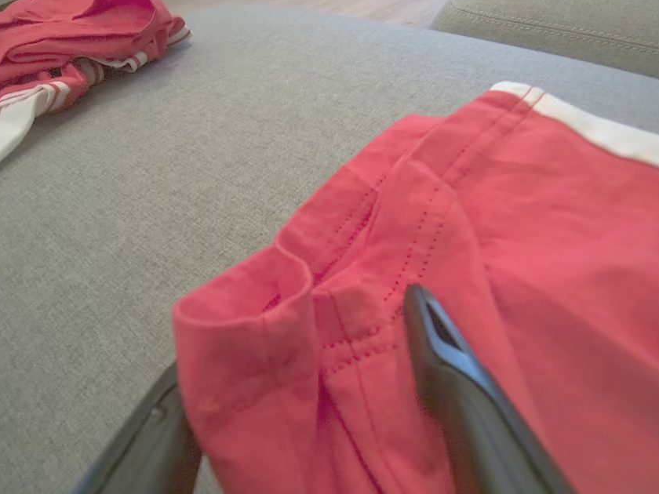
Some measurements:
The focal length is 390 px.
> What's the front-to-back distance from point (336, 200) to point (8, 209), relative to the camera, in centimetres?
8.4 cm
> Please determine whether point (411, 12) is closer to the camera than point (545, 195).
No
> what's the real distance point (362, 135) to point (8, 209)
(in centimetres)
19.9 cm
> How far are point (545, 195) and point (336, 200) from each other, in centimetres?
6.4 cm
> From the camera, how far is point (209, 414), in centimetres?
7.1 cm
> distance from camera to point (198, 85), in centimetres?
27.2 cm
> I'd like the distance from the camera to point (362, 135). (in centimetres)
20.9 cm
